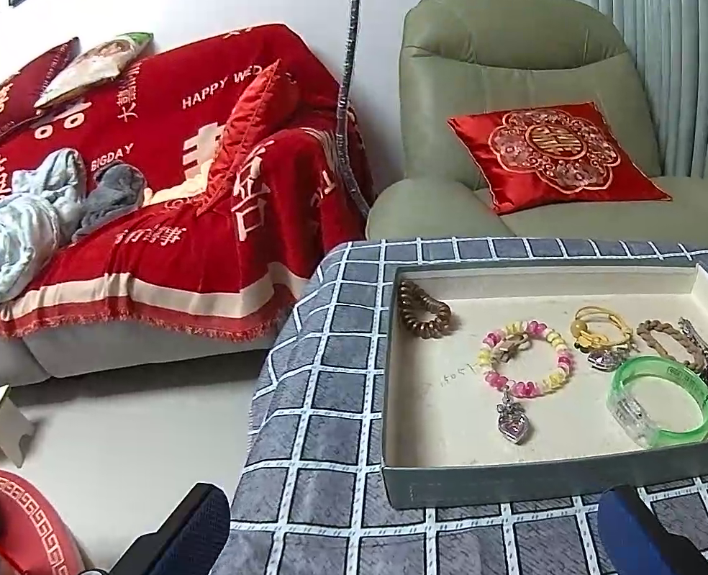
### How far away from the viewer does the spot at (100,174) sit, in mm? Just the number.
1360

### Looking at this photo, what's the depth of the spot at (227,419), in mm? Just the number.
1082

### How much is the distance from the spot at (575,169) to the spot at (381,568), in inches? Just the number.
35.6

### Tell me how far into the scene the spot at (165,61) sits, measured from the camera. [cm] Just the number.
134.3

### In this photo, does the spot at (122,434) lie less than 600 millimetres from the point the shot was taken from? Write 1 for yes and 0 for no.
0

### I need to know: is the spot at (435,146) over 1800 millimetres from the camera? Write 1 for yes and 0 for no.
0

